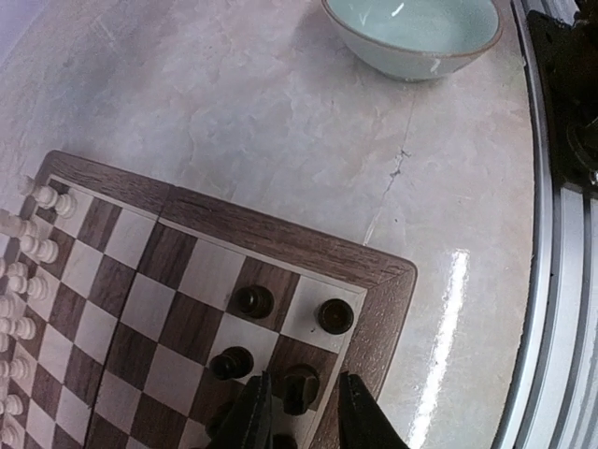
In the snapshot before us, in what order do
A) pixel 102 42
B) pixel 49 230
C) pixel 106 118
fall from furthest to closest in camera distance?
pixel 102 42, pixel 106 118, pixel 49 230

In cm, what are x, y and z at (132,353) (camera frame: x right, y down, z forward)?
(-9.3, 7.1, 15.7)

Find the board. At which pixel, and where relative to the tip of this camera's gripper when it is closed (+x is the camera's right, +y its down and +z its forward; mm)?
(280,224), offset (-11, -51, 75)

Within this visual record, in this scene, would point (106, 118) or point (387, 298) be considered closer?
point (387, 298)

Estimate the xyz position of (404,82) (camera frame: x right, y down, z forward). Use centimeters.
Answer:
(7.6, -10.3, 21.8)

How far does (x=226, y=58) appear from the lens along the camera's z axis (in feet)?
0.805

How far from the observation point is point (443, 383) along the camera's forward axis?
15.8 centimetres

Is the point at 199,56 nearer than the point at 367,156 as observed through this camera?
No

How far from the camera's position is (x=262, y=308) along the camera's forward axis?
145mm

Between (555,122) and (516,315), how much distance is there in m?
0.144

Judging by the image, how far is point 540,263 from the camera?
0.169m

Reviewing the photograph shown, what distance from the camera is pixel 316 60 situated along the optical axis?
9.16 inches

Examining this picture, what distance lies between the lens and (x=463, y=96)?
210 millimetres

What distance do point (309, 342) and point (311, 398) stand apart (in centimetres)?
2.7

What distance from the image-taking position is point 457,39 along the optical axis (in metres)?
0.191

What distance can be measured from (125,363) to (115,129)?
0.186 m

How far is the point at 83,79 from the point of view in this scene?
0.885 ft

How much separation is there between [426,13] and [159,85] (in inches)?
8.75
